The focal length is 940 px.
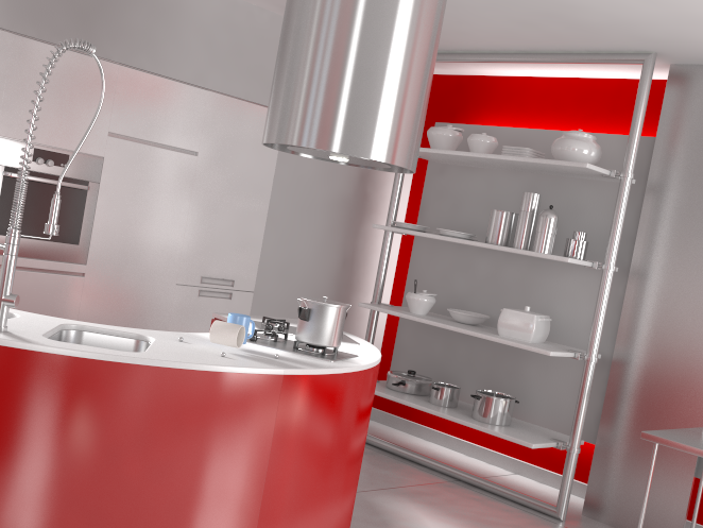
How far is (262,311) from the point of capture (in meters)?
6.18

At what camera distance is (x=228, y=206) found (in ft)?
19.2

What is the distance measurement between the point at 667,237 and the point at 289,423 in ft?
9.32

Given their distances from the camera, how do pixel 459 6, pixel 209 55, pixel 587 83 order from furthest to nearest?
pixel 587 83
pixel 209 55
pixel 459 6

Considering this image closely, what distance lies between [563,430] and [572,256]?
108cm

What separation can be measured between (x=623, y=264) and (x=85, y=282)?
3039mm

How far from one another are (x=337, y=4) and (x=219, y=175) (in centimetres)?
234

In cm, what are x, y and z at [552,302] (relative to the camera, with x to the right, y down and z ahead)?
(122, 23, 568)

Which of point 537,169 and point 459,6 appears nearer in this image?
point 459,6

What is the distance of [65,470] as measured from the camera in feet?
9.25

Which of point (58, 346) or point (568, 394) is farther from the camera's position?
point (568, 394)

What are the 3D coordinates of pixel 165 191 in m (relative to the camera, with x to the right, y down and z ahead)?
(-1.08, -0.42, 5.53)

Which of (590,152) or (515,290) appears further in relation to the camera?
(515,290)

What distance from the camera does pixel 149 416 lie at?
2.88 m

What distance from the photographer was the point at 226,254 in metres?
5.90

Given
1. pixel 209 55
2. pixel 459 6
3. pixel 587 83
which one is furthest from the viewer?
pixel 587 83

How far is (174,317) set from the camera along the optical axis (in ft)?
18.7

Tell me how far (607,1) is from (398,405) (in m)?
3.51

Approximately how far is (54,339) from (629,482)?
11.0 feet

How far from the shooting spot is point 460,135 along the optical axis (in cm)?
589

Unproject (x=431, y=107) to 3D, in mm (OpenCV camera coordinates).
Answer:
(590, -1144, 6924)

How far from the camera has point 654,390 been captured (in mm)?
5085

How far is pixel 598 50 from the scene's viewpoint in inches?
206
